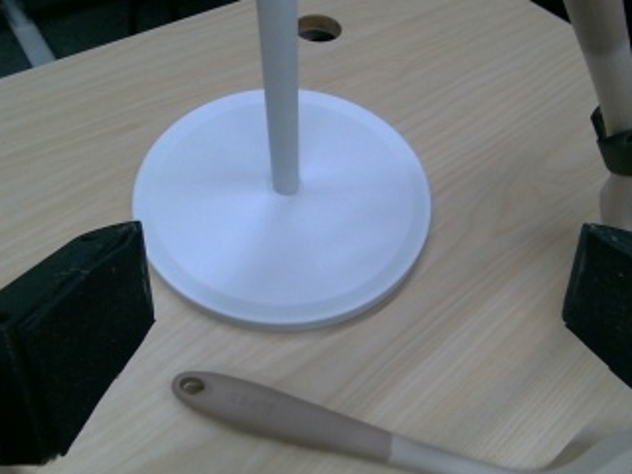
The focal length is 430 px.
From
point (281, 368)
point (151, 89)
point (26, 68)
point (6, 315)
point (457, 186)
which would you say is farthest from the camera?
point (26, 68)

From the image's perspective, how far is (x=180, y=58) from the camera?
398 mm

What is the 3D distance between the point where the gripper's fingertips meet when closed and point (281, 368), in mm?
159

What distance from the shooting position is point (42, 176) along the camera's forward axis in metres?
0.314

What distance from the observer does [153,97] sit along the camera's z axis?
1.203 ft

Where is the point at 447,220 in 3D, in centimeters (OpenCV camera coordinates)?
(9.7, -1.2, 31.3)

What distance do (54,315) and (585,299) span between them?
96 millimetres

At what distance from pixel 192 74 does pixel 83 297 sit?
14.19 inches

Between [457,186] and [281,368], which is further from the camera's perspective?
[457,186]

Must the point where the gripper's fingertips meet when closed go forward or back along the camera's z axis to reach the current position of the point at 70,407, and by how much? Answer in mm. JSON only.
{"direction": "back", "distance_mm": 44}

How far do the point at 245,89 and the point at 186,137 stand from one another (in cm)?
8.3

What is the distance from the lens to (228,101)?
352 mm

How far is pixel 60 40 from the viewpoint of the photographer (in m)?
1.423

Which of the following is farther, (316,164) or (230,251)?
(316,164)

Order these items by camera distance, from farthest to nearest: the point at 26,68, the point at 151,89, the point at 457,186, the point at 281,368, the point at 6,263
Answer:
the point at 26,68 → the point at 151,89 → the point at 457,186 → the point at 6,263 → the point at 281,368

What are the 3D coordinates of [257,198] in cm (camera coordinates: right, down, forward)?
(-4.0, -2.7, 30.0)

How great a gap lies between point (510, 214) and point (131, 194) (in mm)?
279

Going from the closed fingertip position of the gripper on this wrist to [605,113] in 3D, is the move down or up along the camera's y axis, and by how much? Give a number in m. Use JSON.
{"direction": "up", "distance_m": 0.053}

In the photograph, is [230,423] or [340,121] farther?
[340,121]

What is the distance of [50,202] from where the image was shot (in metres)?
0.302

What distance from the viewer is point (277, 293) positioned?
263 mm

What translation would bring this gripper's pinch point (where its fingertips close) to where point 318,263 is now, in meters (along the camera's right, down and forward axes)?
(-0.011, 0.015, 0.164)

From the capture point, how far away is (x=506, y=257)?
0.298 metres

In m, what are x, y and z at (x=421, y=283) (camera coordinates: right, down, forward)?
(0.070, 0.031, 0.283)

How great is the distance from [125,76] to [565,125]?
0.395 metres

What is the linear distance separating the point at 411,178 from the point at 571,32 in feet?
1.047

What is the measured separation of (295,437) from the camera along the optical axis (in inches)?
8.65
